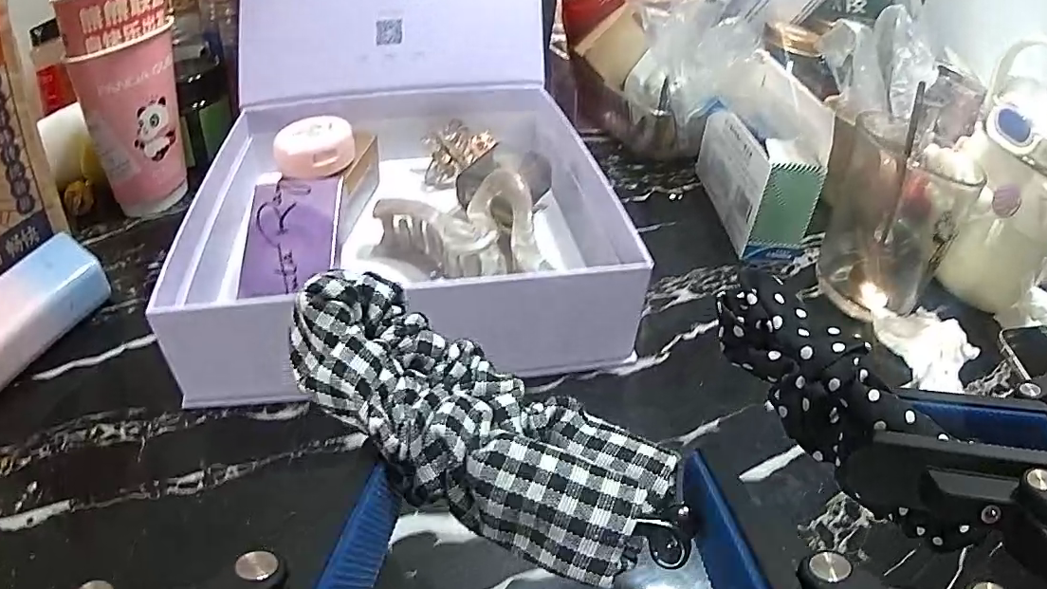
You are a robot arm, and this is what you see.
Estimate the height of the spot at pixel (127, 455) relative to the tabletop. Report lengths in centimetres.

0.0

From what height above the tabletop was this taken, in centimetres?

20.7

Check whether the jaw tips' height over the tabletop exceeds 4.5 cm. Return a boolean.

True.

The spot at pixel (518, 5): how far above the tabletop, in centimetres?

11.5

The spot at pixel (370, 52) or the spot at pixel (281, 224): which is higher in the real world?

spot at pixel (370, 52)

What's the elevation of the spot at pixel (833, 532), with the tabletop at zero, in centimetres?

0.0

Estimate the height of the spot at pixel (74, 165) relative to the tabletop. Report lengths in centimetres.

2.8

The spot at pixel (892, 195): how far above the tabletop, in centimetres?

8.5

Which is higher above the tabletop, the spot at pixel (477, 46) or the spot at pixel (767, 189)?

spot at pixel (477, 46)

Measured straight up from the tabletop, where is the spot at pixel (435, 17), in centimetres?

10.8

